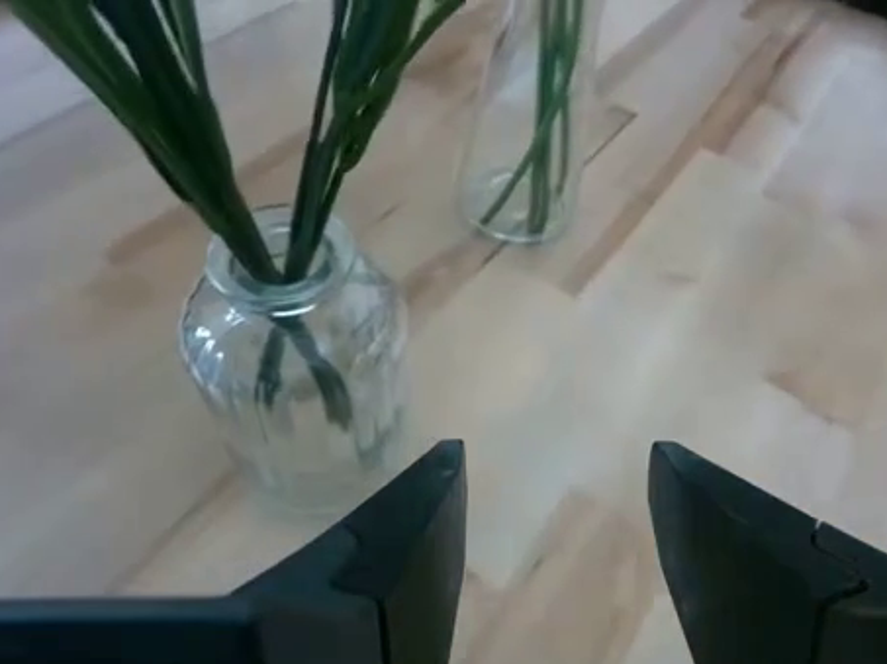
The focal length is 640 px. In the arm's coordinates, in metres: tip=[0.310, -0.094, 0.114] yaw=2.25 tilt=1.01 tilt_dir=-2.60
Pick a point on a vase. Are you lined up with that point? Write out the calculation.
Vase: pixel (290, 345)
Where the gripper would land if lowered vertically: (457, 632)
Gap right in the picture: about -0.056 m
Gap up in the picture: about 0.045 m
Picture right, in the arm's axes = (cos(yaw), sin(yaw)) = (cos(2.25), sin(2.25)) = (-0.628, 0.778)
Picture up, in the arm's axes = (-sin(yaw), cos(yaw)) = (-0.778, -0.628)
Move = gap right * picture right + gap up * picture up = -0.056 * (-0.628, 0.778) + 0.045 * (-0.778, -0.628) = (0.000, -0.072) m
Target = tip + move = (0.310, -0.094) + (0.000, -0.072) = (0.310, -0.166) m
Length of the move = sqrt(0.000^2 + (-0.072)^2) = 0.072 m
Lined up (within 0.02 m)? 0.072 >= 0.02, so no
